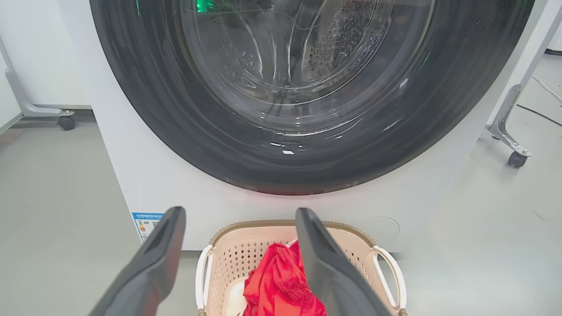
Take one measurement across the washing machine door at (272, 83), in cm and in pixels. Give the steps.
Actual size ~ 44.1 cm
Edge pixels: (119, 83), (492, 83)
Size in pixels = 492 - 119 = 373 px
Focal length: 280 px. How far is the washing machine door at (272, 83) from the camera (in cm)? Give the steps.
Depth = focal length * actual size / size in pixels = 280 * 44.1 / 373 = 33.1 cm
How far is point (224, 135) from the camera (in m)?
0.38
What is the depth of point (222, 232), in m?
0.46
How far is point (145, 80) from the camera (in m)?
0.33
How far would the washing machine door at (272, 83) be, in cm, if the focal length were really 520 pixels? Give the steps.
Depth = focal length * actual size / size in pixels = 520 * 44.1 / 373 = 61.5 cm
